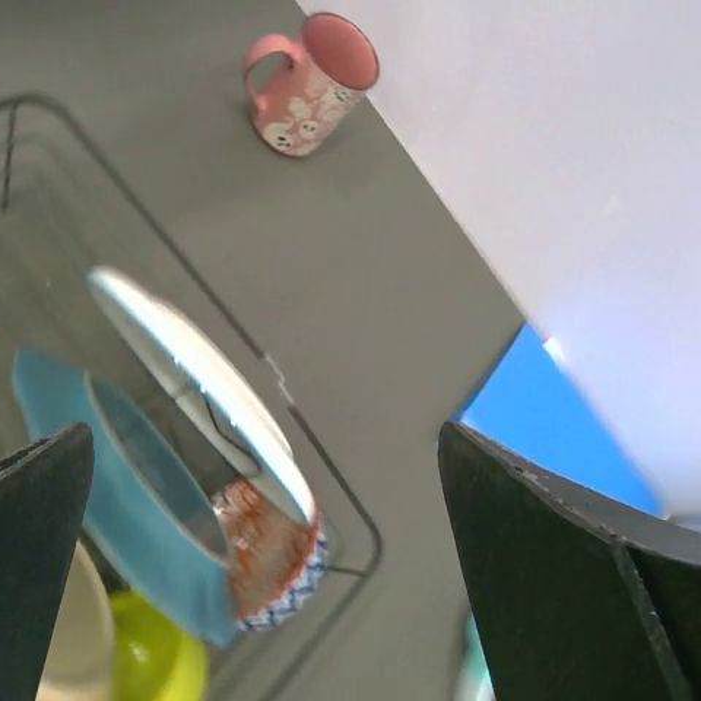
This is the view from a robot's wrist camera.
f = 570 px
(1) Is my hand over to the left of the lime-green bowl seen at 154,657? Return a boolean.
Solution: False
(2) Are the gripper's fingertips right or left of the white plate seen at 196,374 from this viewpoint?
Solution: Right.
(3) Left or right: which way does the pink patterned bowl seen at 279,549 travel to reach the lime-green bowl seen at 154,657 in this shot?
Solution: Left.
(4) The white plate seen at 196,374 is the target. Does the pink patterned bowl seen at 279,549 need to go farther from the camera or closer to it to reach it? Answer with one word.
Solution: Closer.
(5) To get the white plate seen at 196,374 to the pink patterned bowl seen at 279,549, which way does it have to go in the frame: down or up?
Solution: Down.
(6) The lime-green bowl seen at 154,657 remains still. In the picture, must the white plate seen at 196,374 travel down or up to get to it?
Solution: Down.
